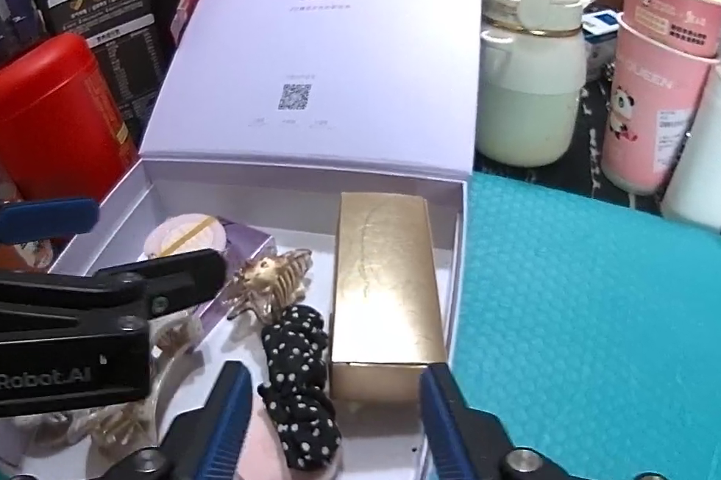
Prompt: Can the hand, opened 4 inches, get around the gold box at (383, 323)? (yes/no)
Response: Yes.

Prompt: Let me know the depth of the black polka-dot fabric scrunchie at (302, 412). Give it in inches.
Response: 6.7

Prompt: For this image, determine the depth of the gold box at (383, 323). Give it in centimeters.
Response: 17.6

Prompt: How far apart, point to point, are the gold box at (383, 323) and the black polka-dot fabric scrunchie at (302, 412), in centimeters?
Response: 4.8

